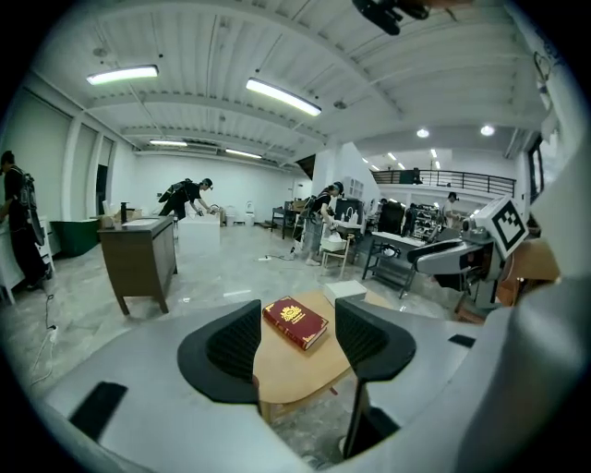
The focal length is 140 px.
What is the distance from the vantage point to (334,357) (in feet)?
1.41

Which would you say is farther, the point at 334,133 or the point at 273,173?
the point at 273,173

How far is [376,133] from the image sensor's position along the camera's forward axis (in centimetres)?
207.7

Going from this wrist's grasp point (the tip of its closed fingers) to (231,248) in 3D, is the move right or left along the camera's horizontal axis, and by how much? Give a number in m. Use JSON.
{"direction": "left", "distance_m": 1.422}

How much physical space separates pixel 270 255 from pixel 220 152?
4296 millimetres

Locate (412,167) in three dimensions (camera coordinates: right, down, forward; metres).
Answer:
(6.007, -3.549, 5.787)

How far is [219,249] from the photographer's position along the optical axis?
231.9cm

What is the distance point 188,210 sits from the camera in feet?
13.17

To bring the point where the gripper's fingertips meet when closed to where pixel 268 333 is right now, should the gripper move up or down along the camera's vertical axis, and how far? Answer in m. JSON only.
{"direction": "down", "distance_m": 0.378}

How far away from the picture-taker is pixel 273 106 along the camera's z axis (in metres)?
2.08

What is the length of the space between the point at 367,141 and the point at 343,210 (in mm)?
4195

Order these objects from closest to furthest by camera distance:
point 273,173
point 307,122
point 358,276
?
point 358,276
point 307,122
point 273,173

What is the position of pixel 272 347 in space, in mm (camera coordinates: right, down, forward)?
(-105, 449, 453)

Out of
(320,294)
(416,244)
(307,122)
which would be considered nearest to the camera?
(320,294)

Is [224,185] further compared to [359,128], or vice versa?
[224,185]

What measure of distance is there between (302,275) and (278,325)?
58.50 inches

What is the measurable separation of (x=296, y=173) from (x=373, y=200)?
3.46 m

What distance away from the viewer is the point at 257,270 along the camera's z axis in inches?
78.17

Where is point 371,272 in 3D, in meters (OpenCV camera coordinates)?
(1.313, 0.710, 2.321)

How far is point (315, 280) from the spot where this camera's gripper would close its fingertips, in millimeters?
1906

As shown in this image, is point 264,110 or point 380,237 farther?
point 264,110

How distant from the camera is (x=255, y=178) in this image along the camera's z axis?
17.336 ft

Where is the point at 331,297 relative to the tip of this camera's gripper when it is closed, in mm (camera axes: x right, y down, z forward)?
(185, 328, 664)

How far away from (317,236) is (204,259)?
1.94 meters

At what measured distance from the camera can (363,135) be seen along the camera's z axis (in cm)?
225.0

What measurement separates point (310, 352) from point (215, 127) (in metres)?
4.59

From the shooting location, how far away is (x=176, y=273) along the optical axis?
1.43 meters
